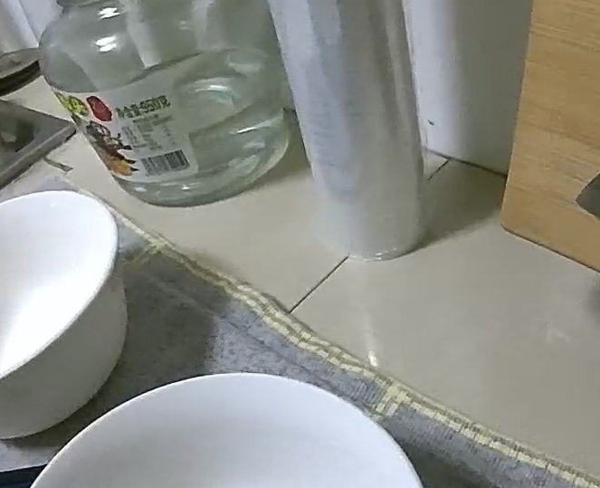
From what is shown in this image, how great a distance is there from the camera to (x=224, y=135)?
1.031 ft

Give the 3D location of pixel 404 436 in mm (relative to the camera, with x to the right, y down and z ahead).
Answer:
(34, 62, 211)

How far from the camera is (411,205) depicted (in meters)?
0.269

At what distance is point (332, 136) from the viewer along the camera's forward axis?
25.2 centimetres

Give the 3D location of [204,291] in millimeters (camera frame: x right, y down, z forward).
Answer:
(-40, 20, 279)

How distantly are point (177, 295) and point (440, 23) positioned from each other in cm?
16.3

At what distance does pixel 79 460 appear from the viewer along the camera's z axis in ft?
0.499

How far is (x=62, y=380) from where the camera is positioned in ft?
0.719

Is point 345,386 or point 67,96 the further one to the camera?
point 67,96

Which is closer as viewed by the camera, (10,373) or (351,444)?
(351,444)

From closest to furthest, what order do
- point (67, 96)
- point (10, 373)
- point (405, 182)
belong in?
point (10, 373)
point (405, 182)
point (67, 96)

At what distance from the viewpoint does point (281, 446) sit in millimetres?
157

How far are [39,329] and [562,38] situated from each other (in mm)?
236

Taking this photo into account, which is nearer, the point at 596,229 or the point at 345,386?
the point at 596,229

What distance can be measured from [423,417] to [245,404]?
3.21 inches

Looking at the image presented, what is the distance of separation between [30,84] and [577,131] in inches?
19.09

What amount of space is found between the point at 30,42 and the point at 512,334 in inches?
20.73

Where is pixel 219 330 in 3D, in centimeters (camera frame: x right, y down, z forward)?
(-3.1, 3.4, 26.1)

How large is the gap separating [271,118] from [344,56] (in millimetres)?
115

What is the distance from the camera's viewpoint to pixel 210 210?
331 millimetres

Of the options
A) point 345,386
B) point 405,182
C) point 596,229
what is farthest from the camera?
point 405,182

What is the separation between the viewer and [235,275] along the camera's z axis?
290 mm

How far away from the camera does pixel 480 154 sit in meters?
0.312
